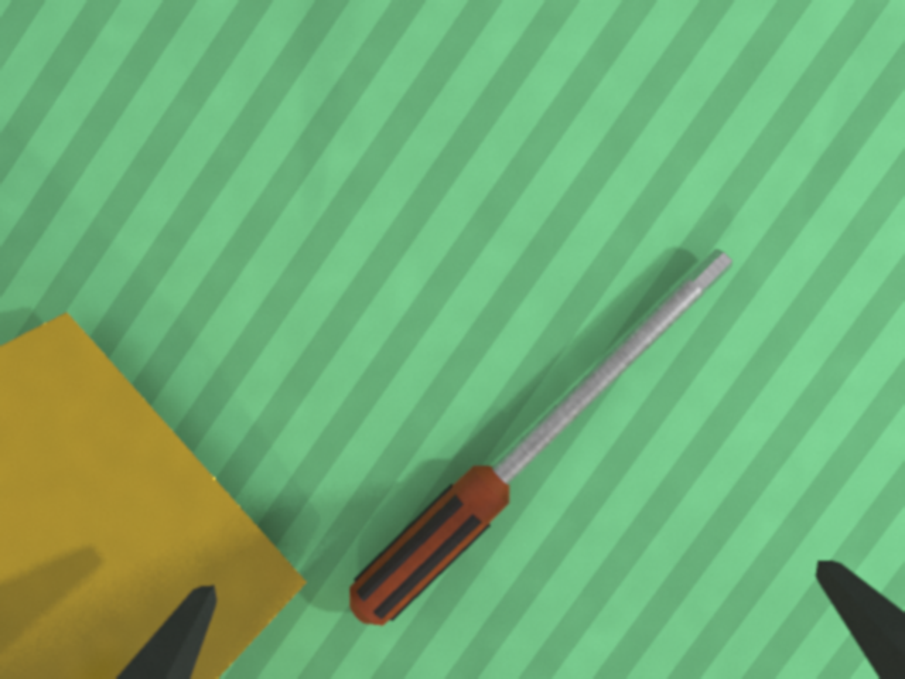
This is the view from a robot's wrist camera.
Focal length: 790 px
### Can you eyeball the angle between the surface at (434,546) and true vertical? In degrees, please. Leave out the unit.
82

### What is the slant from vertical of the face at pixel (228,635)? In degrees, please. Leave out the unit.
40

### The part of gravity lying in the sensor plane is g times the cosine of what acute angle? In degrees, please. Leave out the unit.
87

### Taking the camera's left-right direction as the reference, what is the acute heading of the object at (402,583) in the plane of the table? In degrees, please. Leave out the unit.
45

